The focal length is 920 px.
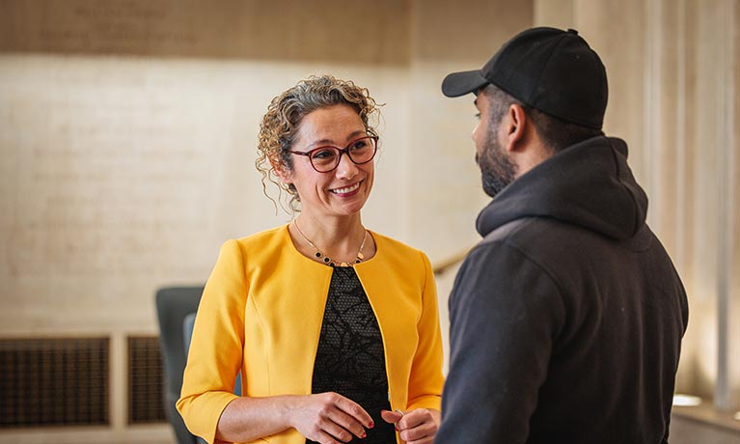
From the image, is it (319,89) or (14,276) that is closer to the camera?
(319,89)

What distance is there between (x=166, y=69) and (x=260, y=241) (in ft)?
14.9

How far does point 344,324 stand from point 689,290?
2.79 m

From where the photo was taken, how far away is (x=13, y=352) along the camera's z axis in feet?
19.6

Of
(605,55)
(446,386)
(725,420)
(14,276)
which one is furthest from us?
(14,276)

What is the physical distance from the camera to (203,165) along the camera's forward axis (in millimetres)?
6242

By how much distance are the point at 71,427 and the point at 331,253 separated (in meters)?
4.68

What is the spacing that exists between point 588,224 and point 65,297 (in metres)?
5.29

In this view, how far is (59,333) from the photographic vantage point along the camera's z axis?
19.8 ft

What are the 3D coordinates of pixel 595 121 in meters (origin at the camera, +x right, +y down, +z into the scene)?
(0.34, -0.15, 1.40)

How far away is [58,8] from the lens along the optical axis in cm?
608

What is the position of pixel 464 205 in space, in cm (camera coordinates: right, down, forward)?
(67, -12, 648)

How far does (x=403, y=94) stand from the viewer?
21.4 feet

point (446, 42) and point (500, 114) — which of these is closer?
point (500, 114)

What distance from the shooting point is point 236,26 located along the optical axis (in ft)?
20.6

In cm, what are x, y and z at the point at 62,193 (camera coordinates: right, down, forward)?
(-203, -19, 608)

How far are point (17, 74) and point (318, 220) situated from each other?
187 inches

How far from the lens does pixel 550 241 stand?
4.23 feet

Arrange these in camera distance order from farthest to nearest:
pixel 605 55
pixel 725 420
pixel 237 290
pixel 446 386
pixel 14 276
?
pixel 14 276 > pixel 605 55 > pixel 725 420 > pixel 237 290 > pixel 446 386

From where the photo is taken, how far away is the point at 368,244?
80.6 inches

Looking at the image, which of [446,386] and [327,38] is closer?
[446,386]

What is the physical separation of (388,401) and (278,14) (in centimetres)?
485

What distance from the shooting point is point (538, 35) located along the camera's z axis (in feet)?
4.60
